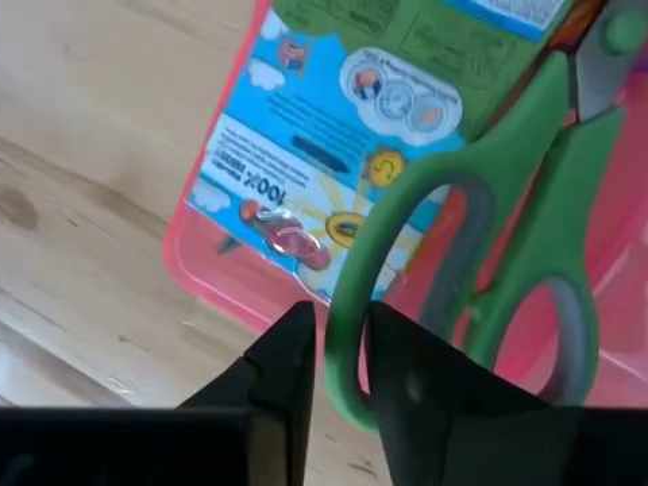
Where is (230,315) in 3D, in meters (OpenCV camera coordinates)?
(-0.043, 0.033, 0.199)

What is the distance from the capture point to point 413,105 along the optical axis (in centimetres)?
11.3

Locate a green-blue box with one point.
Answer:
[331, 149]

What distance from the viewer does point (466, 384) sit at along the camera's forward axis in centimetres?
6.5

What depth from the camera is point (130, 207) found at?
0.657 ft

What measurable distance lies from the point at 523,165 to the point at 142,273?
170 millimetres

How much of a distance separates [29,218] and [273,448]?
0.230 metres

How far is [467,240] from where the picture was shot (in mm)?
107

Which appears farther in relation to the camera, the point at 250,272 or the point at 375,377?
the point at 250,272

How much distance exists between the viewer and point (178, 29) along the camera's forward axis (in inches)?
7.09

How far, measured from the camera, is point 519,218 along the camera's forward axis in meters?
0.118

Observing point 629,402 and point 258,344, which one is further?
point 629,402

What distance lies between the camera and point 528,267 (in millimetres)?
119

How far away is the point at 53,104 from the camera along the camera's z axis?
0.199 metres

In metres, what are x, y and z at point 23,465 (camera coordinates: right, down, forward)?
(-0.024, 0.018, 0.033)

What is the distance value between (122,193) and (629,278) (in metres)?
0.211

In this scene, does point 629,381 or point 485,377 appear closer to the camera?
point 485,377

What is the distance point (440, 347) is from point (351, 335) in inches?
0.88
